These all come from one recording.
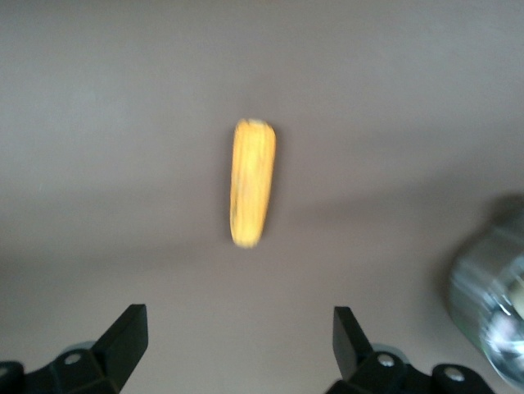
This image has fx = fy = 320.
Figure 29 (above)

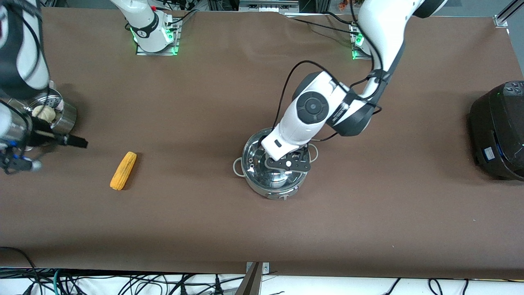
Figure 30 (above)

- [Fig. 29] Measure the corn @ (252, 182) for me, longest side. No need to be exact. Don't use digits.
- One hundred sixty-one millimetres.
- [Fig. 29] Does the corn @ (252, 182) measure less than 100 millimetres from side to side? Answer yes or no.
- Yes.
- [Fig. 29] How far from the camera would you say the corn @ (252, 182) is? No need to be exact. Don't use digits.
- Three hundred eighty-one millimetres.
